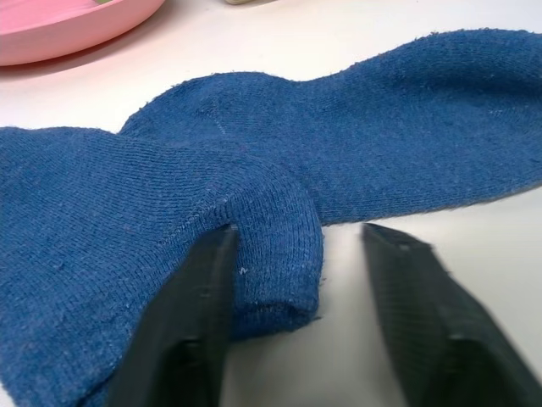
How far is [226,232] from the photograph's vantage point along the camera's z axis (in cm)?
9.1

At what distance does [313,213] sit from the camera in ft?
0.323

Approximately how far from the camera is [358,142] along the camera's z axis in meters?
0.124

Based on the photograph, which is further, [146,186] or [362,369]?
[146,186]

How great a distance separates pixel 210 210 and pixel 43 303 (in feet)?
0.164

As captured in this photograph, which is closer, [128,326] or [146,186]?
[128,326]

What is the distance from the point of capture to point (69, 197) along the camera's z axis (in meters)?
0.113

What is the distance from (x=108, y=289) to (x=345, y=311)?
0.064 metres

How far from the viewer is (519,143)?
0.375 ft

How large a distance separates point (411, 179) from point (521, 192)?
3.6 cm

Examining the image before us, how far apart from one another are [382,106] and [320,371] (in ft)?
0.324

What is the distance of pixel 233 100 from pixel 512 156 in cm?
10.3

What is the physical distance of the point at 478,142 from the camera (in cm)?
11.7

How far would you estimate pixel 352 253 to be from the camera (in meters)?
0.103

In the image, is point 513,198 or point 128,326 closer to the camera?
point 128,326

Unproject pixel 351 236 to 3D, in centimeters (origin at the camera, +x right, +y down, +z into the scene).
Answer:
(2.6, 1.2, 10.7)

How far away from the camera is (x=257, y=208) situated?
0.100m

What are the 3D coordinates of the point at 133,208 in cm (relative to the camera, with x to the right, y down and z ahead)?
(-4.4, 0.3, 10.7)

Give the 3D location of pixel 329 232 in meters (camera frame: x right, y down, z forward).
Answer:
(0.019, 0.011, 0.110)

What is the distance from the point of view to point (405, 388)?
0.072 meters

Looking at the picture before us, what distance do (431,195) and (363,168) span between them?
0.023 meters
